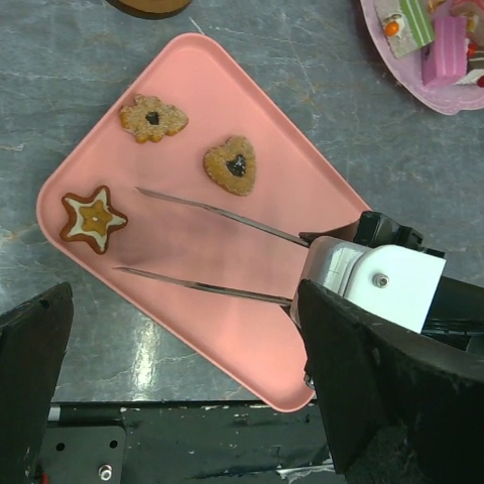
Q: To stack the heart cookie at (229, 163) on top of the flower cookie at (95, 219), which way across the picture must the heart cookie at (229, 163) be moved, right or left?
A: left
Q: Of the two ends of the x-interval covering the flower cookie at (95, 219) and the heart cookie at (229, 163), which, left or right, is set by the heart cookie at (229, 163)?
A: right
